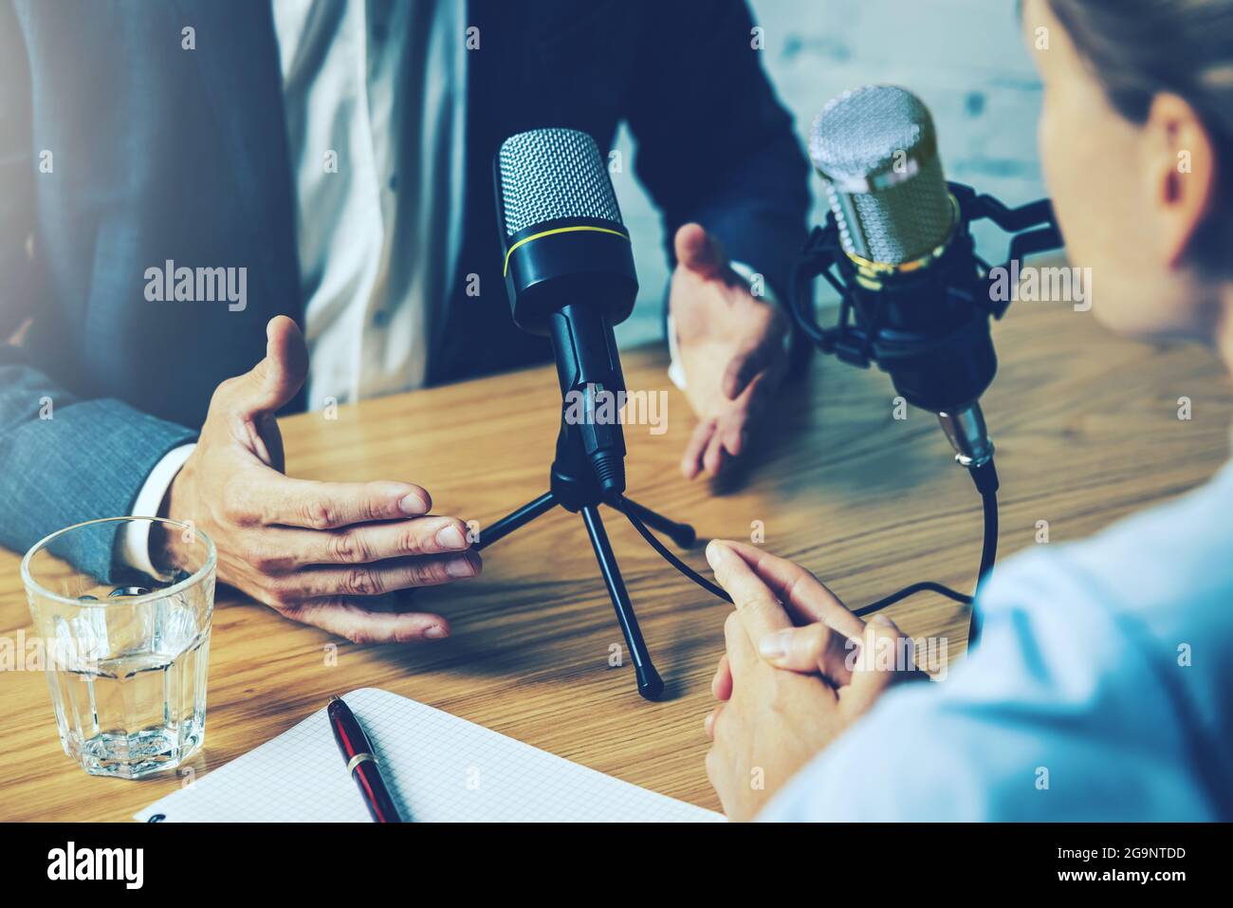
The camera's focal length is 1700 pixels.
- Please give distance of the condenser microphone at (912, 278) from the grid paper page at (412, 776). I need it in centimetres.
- 28.4 centimetres
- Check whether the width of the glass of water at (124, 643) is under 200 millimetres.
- yes
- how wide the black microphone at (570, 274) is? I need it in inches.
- 2.2 inches
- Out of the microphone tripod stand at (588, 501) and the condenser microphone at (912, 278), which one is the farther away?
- the microphone tripod stand
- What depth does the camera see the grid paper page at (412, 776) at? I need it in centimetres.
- 68.7 centimetres
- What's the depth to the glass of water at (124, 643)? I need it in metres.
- 0.708 metres
